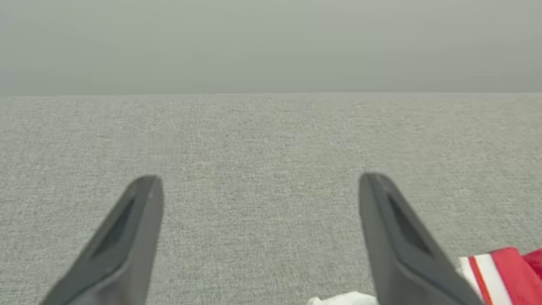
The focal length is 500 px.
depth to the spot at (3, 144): 315 millimetres
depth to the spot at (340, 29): 611 millimetres
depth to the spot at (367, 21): 609 millimetres
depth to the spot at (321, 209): 284 millimetres
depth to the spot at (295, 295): 232 millimetres
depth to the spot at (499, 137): 379 millimetres
